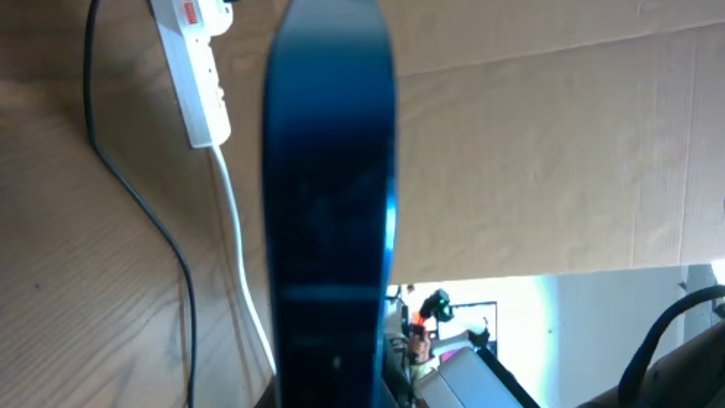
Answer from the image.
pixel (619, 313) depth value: 334 centimetres.
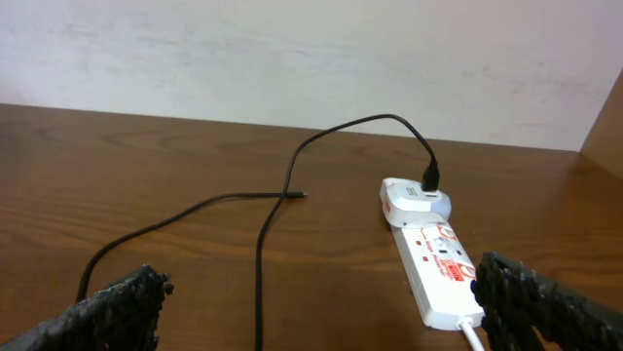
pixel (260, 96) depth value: 58 centimetres.
